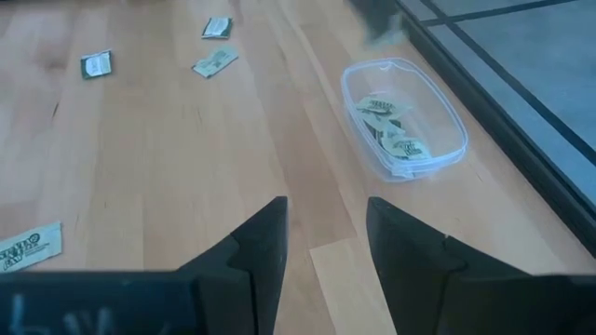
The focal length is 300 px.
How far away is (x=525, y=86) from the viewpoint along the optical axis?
178.7cm

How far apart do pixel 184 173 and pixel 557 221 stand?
0.360m

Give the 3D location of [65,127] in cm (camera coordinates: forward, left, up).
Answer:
(33.5, 26.1, 4.5)

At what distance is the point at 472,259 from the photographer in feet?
0.211

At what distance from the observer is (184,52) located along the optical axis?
417 mm

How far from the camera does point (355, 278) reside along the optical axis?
0.812 feet

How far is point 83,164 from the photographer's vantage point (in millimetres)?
307

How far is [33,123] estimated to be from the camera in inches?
13.35

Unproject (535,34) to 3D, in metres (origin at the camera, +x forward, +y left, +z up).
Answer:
(2.107, -1.676, 0.942)

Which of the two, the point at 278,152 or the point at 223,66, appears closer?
the point at 278,152

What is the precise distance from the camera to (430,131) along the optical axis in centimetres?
33.6

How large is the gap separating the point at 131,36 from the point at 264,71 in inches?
8.41

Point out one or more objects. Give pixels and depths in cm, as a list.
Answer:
- bin (405,122): 34.1 cm

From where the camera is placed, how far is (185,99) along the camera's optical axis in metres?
0.365

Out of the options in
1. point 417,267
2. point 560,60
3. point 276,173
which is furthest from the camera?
point 560,60

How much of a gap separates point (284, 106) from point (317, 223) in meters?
0.154

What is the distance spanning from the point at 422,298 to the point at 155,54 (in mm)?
453

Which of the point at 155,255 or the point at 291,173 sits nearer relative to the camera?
the point at 155,255
